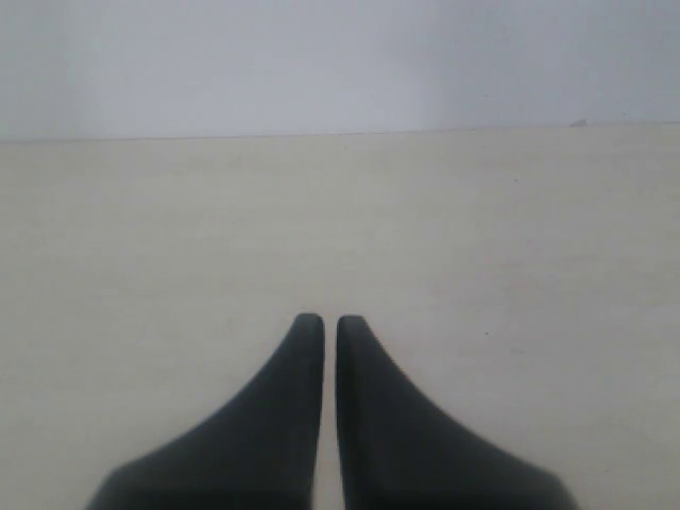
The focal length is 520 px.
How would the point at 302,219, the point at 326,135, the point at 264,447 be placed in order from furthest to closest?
the point at 326,135 > the point at 302,219 > the point at 264,447

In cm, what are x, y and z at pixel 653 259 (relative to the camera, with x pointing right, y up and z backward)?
(26.5, -2.4, -44.3)

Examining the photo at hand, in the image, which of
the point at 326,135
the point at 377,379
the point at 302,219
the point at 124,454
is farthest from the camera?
the point at 326,135

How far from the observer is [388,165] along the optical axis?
1.936 feet

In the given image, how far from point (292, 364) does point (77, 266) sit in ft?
1.352

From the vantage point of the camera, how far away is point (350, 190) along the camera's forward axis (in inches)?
21.40

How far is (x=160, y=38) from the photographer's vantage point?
564 mm

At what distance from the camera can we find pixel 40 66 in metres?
0.577

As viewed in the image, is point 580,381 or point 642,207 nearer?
point 580,381

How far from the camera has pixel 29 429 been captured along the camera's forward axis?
0.315 m

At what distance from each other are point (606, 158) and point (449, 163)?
0.583ft

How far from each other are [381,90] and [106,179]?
12.78 inches

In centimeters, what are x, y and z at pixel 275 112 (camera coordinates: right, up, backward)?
(-7.5, 14.3, -62.6)

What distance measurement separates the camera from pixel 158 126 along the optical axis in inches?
24.79

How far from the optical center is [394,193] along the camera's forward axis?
53.9 centimetres

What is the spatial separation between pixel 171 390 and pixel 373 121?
0.416 m

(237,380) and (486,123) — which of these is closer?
(237,380)

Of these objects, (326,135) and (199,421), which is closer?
(199,421)

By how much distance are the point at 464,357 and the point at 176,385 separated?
0.191 meters

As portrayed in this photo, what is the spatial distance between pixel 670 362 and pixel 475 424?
0.147 m

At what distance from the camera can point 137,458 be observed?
298 mm

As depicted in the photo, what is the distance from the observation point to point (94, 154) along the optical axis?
618 millimetres

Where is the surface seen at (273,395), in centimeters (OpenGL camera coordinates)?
(-1.0, -2.5, -8.0)
